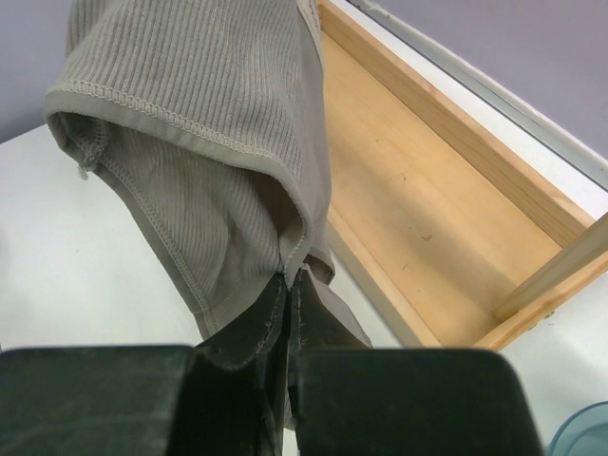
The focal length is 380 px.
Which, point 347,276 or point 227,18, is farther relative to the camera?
point 347,276

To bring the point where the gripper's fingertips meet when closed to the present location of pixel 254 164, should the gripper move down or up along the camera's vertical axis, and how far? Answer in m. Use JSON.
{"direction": "up", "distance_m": 0.041}

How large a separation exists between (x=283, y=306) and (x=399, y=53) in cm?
63.6

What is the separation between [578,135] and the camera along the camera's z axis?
0.51 metres

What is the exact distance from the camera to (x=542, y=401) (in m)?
0.36

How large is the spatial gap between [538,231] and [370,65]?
34.1cm

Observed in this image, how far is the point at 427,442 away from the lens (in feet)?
0.10

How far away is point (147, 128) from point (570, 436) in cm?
33.7

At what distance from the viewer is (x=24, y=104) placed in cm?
56.8

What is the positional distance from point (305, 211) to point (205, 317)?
6.5 centimetres

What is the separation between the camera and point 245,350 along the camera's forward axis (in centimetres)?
7.4

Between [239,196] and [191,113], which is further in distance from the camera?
[239,196]

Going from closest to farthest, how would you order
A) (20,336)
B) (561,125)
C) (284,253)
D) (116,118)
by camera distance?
(116,118), (284,253), (20,336), (561,125)

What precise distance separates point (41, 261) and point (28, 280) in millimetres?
26

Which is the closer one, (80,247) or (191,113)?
(191,113)

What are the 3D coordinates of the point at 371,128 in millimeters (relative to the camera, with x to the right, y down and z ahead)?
(94, -145, 532)

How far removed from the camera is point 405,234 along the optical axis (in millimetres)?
447

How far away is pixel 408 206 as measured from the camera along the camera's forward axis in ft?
1.53

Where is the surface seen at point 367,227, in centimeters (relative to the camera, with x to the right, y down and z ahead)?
(7.4, -0.4, 45.4)

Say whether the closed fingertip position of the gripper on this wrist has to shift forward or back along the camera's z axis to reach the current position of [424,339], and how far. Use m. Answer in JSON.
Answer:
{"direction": "forward", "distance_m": 0.191}

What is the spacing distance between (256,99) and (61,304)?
1.402ft

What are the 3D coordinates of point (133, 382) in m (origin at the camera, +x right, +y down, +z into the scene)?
(-0.015, 0.013, 0.032)

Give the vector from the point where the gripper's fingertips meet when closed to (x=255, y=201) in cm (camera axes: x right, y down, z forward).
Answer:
(-1.4, -3.0, -0.4)

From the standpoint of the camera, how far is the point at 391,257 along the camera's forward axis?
433 millimetres

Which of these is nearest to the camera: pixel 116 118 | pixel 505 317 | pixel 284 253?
pixel 116 118

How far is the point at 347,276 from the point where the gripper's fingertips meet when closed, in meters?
0.29

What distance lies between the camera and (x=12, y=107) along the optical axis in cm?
56.3
